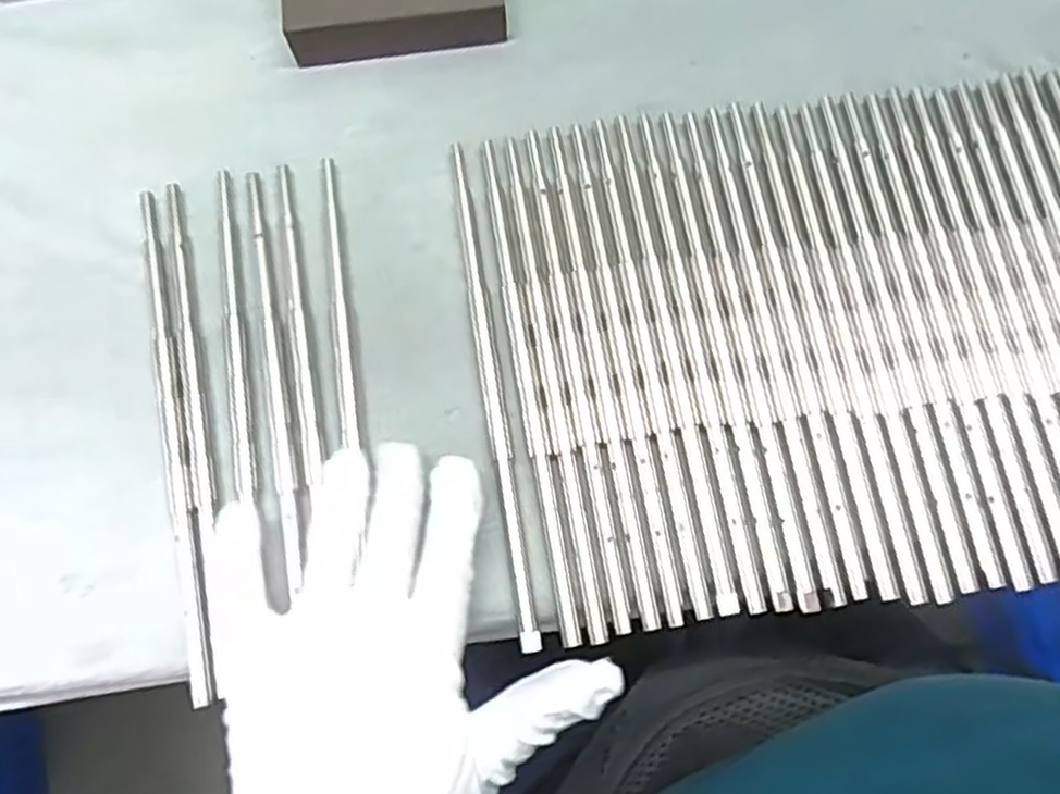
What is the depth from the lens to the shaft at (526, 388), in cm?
33.7
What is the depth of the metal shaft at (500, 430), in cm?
33.8
